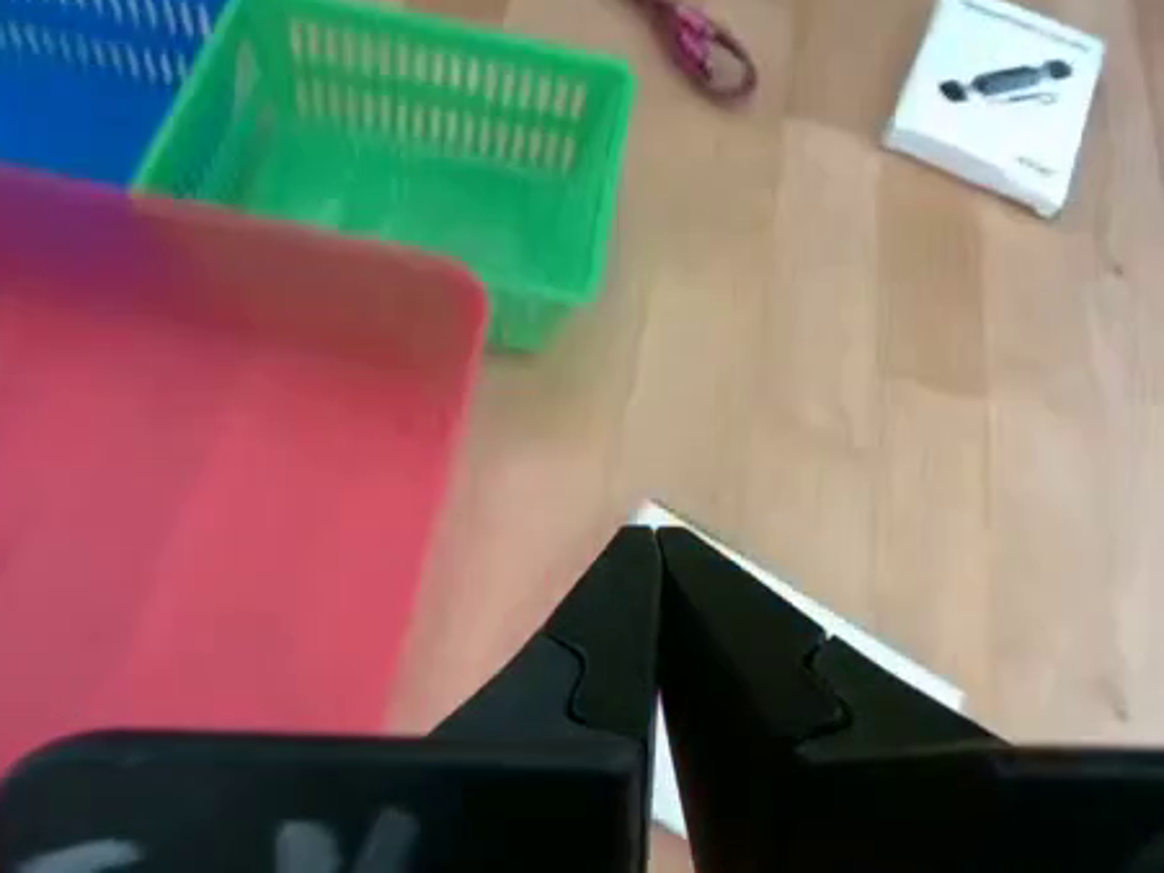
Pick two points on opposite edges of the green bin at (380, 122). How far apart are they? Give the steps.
Real size ≈ 15.5 cm
Edges: (207, 49), (611, 227)
Apparent size = √((611 − 207)² + (227 − 49)²) = 441 px
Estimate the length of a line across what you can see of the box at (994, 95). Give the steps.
Real size ≈ 8.4 cm
Edges: (915, 64), (1083, 131)
Apparent size = √((1083 − 915)² + (131 − 64)²) = 181 px
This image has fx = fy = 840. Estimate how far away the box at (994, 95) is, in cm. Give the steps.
Depth = focal length × real size / apparent size = 840 × 8.4 / 181 = 39.0 cm
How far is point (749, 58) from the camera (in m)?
0.39
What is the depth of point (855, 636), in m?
0.27
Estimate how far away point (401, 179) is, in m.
0.34
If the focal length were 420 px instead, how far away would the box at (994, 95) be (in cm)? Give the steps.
Depth = focal length × real size / apparent size = 420 × 8.4 / 181 = 19.5 cm
